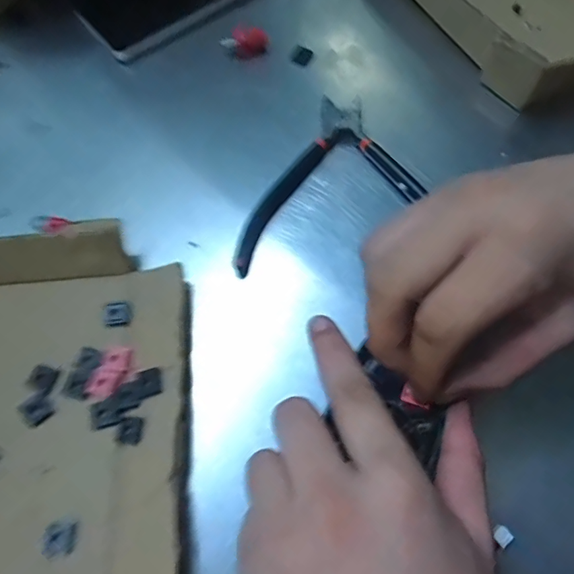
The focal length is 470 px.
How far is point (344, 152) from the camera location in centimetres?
30.8

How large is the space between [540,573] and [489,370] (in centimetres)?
11.8

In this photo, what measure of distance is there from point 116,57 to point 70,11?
0.193 feet

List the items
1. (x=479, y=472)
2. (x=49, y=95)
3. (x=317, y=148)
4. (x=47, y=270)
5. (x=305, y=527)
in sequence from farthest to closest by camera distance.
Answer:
(x=49, y=95) > (x=317, y=148) > (x=47, y=270) > (x=479, y=472) > (x=305, y=527)

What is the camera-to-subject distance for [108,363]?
252 mm

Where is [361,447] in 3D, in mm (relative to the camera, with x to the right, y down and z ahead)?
(28, 61, 178)

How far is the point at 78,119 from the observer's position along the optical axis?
34.5 centimetres

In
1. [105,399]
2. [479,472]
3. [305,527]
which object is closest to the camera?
[305,527]

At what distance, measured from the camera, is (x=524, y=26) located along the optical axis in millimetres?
352

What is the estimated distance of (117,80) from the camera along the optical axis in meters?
0.355

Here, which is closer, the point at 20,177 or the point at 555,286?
the point at 555,286

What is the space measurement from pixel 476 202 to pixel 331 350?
3.48 inches

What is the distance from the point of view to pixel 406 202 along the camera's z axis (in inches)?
11.50

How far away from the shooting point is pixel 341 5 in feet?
1.350

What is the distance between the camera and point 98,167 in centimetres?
32.9

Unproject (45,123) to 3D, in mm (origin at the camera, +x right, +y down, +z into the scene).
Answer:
(-176, -119, 345)

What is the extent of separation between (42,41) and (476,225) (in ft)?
1.190

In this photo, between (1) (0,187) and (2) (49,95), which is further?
(2) (49,95)

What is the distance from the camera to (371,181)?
11.84 inches

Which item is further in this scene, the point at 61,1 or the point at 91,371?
the point at 61,1

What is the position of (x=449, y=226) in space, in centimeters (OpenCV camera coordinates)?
(6.2, -2.3, 17.9)

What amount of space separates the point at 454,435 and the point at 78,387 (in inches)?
7.36

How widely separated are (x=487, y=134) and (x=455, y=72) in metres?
0.053
